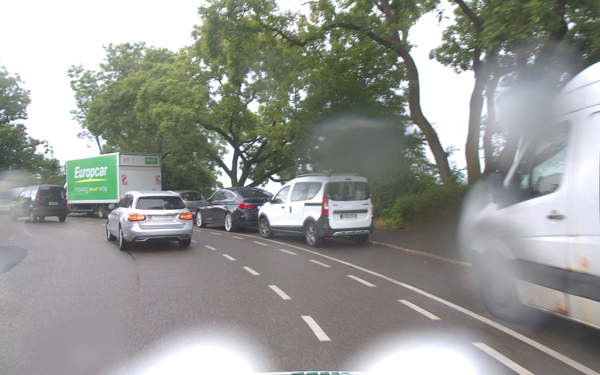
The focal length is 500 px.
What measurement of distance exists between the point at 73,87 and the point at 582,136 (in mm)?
48829

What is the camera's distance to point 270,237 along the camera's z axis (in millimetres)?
15357

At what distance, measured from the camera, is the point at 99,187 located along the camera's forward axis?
27.9 m

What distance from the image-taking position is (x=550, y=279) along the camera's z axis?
493 cm

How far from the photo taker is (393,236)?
14.5 metres

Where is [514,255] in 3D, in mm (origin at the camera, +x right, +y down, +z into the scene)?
(2316, 749, 5581)

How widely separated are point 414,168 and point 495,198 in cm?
1324

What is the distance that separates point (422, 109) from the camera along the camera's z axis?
15.9m

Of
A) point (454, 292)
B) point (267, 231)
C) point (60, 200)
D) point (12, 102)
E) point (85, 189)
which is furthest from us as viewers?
point (12, 102)

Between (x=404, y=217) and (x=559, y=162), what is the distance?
445 inches

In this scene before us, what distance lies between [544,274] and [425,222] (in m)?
9.59

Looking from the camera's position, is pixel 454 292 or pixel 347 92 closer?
pixel 454 292

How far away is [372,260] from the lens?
1084 centimetres

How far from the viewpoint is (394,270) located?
30.9ft

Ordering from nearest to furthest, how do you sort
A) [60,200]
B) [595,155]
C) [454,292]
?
1. [595,155]
2. [454,292]
3. [60,200]

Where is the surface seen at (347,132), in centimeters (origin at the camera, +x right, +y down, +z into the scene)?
(176, -207, 2114)

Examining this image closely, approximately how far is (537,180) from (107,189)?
2582cm

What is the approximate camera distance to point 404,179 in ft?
62.4

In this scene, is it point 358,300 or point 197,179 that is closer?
point 358,300

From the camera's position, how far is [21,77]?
41.2 metres

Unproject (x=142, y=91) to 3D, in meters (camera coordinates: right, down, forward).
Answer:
(-9.34, -5.09, 28.92)

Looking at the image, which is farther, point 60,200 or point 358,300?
point 60,200

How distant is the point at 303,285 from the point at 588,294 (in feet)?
14.9
